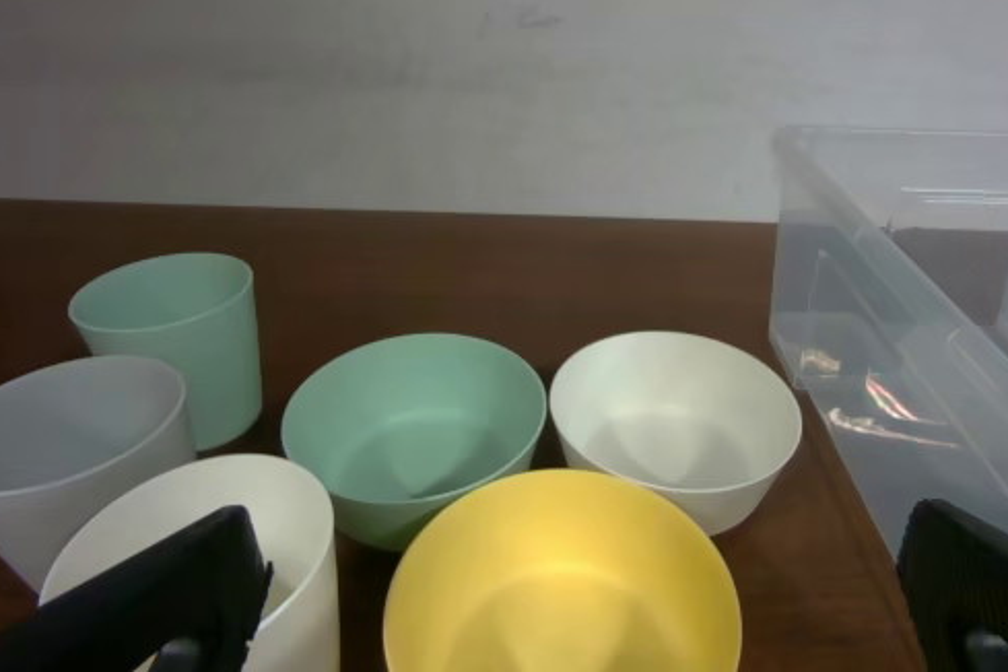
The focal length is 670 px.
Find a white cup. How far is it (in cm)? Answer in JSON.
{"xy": [73, 433], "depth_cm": 27.5}
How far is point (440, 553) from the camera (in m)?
0.252
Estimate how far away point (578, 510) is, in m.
0.277
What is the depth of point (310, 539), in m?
0.216
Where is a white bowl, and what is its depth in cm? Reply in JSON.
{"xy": [677, 417], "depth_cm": 37.8}
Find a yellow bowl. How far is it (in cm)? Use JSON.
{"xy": [561, 578], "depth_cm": 28.3}
